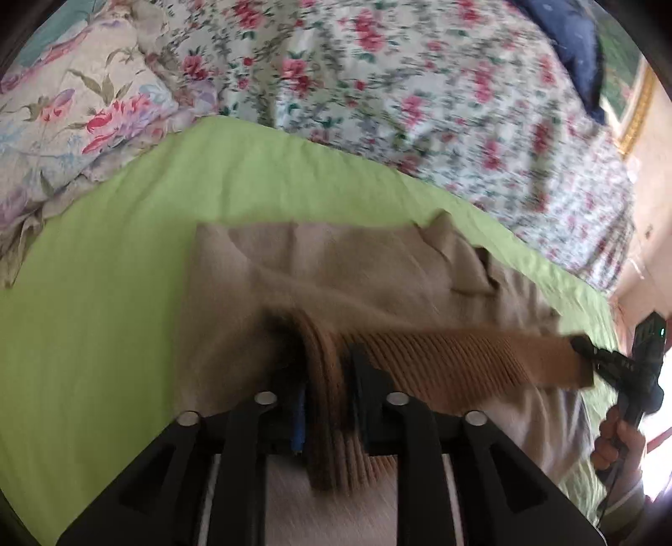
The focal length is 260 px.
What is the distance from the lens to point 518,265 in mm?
346

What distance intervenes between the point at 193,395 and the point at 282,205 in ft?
0.537

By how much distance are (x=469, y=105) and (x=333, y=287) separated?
289 millimetres

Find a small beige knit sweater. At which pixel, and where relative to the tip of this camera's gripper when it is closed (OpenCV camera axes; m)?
[336,269], offset (0.004, -0.044, 0.055)

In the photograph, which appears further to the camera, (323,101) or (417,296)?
(323,101)

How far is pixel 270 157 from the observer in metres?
0.237

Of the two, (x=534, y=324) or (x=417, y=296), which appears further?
(x=534, y=324)

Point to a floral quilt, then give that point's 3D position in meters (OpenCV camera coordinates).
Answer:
(420, 97), at (0.105, -0.215, 0.234)

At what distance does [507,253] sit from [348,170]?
28.4 cm

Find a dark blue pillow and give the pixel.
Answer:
(576, 46)

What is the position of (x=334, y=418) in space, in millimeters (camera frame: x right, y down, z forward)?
(2, 53, 90)

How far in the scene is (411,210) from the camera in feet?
0.918

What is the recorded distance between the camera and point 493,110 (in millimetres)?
234

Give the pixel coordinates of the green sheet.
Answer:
(105, 294)

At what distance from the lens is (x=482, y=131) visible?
10.57 inches

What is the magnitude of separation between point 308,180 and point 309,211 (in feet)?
0.136

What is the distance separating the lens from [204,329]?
4.98 inches

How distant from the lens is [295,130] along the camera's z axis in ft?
0.956

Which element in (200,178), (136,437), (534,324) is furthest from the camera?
(534,324)

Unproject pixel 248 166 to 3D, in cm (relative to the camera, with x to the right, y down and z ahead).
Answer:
(-7.8, -10.9, 22.0)

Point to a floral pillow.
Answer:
(72, 118)

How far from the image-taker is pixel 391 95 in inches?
9.22
